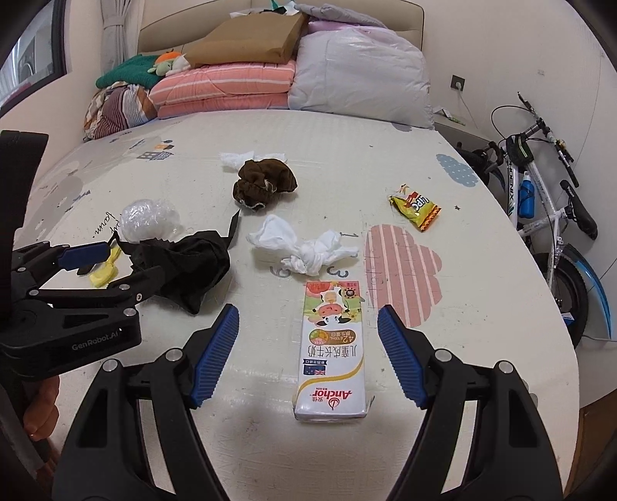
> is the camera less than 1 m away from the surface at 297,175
Yes
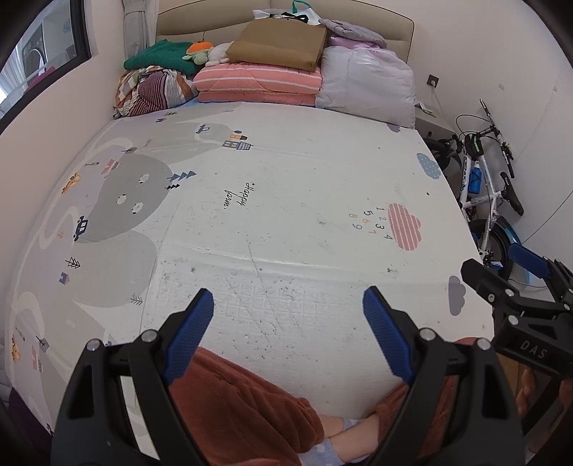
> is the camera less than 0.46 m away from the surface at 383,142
No
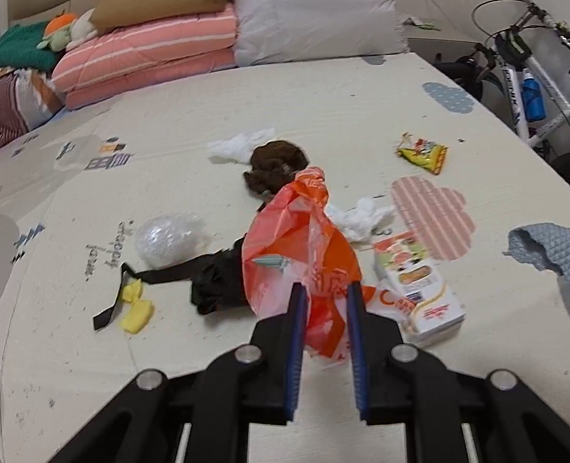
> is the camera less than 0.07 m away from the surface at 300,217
No
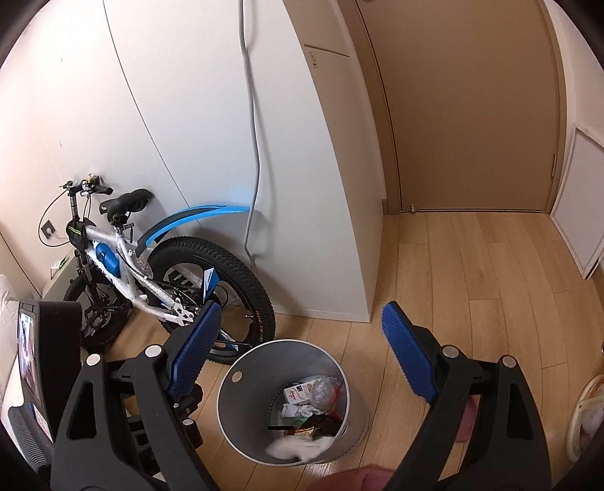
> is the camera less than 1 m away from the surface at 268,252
Yes
